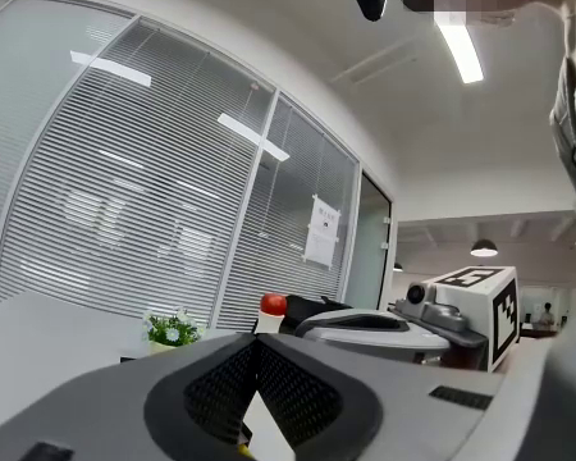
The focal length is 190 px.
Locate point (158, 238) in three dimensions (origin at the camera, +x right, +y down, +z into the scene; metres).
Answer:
(-0.605, 0.038, 0.778)

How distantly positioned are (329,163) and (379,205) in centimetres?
112.3

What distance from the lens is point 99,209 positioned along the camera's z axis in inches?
23.89

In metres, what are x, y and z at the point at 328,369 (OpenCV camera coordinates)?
(0.018, 0.055, 0.068)

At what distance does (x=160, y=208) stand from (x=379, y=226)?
2371mm

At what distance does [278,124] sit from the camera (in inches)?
51.67

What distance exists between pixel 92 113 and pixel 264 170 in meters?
1.015

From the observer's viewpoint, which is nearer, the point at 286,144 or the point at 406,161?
the point at 286,144

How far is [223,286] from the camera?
95.7 cm

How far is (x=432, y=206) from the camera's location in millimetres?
2216

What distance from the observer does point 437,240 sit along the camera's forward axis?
357.6cm

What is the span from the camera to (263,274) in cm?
114.8

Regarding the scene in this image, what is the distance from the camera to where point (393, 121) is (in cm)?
265.6

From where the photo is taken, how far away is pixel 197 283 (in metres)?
0.887

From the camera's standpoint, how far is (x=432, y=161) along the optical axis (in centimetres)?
237.4

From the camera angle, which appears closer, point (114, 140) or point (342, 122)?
point (114, 140)

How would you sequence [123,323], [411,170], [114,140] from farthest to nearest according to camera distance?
[411,170], [114,140], [123,323]

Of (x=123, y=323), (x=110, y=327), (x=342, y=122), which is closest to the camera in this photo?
(x=110, y=327)

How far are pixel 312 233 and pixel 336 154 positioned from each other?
835 mm

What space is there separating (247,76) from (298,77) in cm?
56.8

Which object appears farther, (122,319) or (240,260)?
(240,260)

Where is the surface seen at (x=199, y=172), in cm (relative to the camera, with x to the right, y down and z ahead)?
(-46.0, -31.2, 92.2)

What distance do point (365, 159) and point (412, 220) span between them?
1047mm
